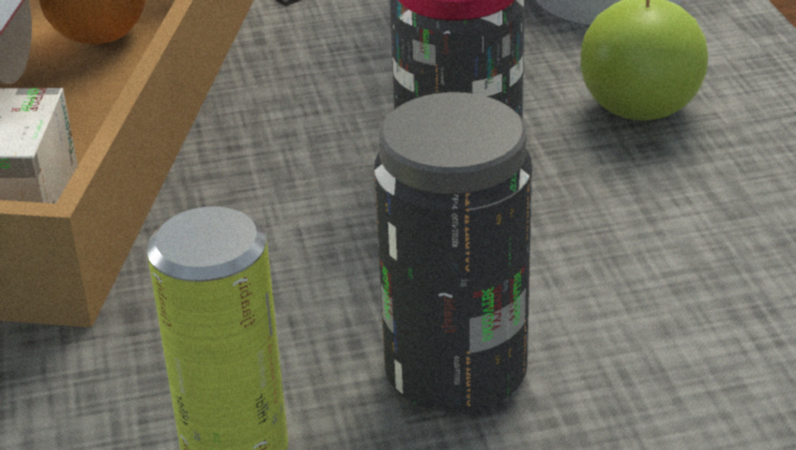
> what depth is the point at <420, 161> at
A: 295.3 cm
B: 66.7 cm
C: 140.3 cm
B
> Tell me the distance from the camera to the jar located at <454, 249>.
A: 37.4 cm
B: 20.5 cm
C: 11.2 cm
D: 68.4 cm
D
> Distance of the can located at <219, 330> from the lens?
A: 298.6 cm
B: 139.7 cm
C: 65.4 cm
C
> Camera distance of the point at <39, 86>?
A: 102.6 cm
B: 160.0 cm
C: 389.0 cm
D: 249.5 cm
A
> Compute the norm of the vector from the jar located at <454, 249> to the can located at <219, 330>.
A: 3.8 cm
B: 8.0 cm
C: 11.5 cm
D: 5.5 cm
C
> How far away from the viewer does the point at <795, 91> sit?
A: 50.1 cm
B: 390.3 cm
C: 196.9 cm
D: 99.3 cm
D
